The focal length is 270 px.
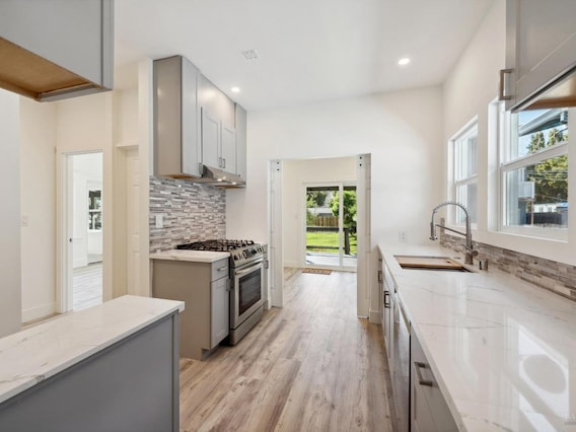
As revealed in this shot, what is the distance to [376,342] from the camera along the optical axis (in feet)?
9.26

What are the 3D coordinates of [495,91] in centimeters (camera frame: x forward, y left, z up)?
(192, -142, 85)

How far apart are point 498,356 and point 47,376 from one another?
122 cm

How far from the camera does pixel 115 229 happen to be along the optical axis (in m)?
3.18

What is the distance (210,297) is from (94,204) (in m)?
5.68

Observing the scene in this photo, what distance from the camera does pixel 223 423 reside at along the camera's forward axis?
170 centimetres

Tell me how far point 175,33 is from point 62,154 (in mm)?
2515

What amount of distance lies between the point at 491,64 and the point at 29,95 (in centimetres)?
267

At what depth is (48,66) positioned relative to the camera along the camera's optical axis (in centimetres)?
72

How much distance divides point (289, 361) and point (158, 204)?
1.98m

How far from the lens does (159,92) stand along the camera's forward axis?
103 inches

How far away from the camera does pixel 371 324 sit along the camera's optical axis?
130 inches

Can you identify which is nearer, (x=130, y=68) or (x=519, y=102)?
(x=519, y=102)

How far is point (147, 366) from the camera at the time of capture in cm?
102

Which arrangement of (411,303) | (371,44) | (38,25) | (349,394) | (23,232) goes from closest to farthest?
(38,25), (411,303), (349,394), (371,44), (23,232)

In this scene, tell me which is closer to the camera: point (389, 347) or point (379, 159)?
point (389, 347)

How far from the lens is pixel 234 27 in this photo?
2.17 meters

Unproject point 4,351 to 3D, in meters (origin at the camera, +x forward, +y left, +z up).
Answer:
(0.75, 0.84, -0.40)

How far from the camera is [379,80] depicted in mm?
3105

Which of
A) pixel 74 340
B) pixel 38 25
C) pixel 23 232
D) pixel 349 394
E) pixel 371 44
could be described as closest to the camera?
pixel 38 25

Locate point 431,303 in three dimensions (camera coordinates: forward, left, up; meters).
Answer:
(1.23, -0.63, -0.39)

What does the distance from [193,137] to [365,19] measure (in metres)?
1.83

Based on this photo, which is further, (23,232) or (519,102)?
(23,232)
